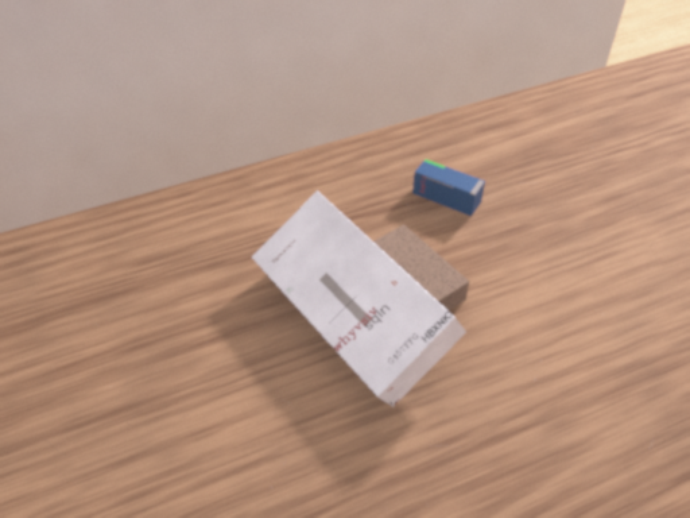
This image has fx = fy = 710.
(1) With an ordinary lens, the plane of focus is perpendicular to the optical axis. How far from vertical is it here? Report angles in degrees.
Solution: 47
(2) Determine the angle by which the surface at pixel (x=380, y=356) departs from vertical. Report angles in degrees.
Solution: 62
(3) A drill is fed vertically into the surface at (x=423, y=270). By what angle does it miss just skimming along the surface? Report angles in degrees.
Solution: 90
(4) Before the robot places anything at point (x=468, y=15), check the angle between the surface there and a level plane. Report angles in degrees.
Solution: 90
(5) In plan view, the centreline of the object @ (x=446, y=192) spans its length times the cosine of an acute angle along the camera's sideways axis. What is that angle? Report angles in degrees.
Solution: 31
